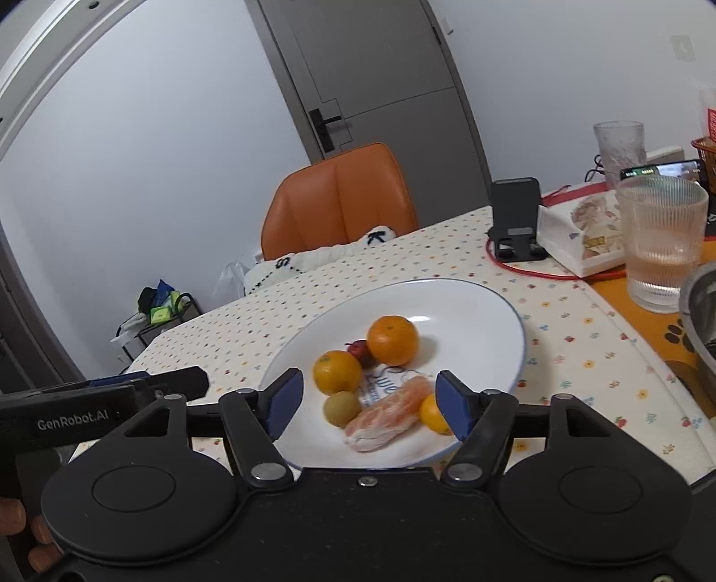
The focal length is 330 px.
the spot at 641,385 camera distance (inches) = 6.3
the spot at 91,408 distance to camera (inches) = 4.1
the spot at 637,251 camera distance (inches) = 8.2
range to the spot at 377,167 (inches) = 29.6
